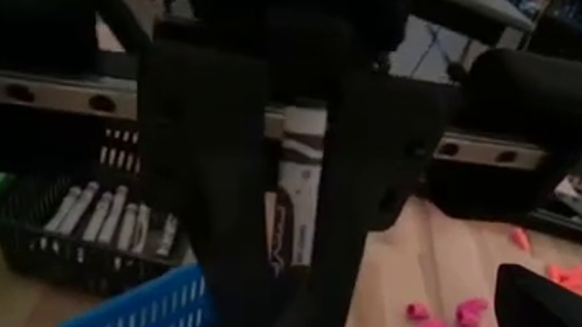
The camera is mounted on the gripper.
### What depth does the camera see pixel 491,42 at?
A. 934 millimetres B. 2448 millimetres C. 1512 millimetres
A

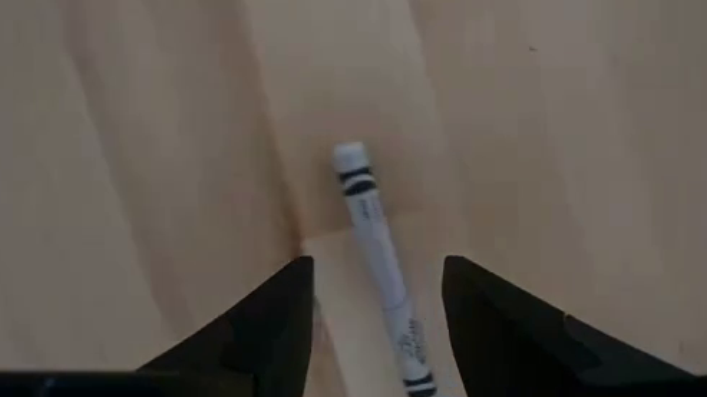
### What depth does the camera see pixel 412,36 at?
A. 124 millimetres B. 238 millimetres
A

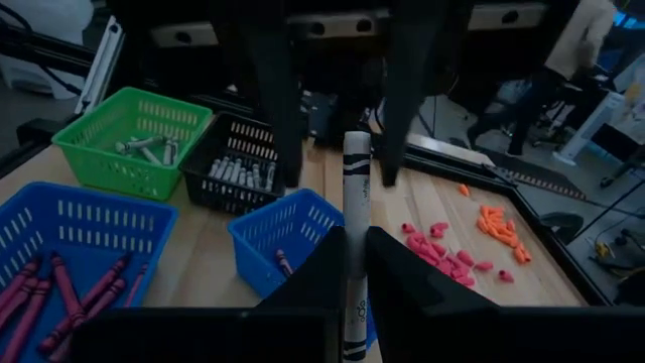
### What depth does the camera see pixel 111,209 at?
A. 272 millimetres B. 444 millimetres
A

